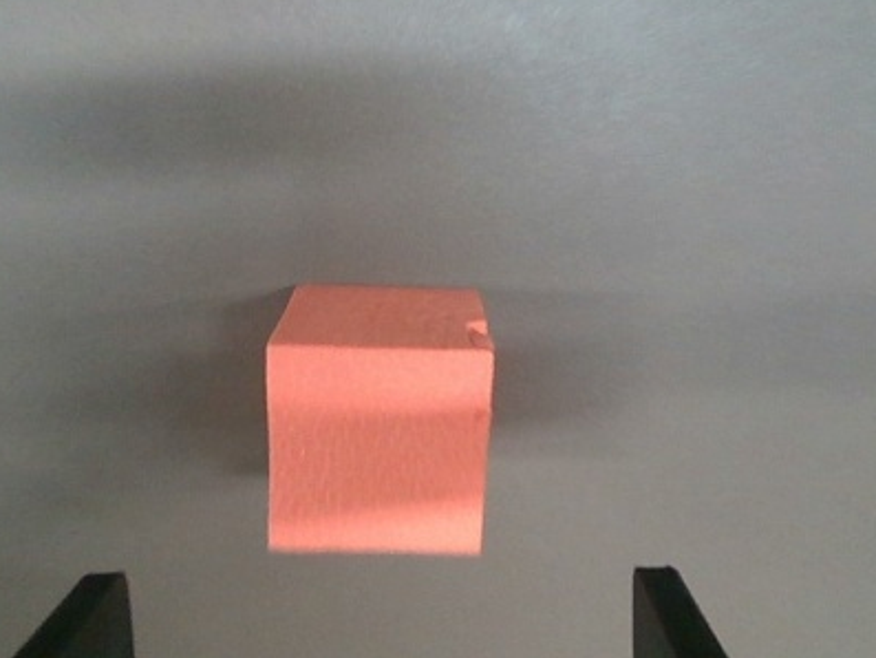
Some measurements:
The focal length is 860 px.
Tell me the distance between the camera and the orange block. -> Somewhere near 22.8cm.
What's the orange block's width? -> 5.9cm or so.
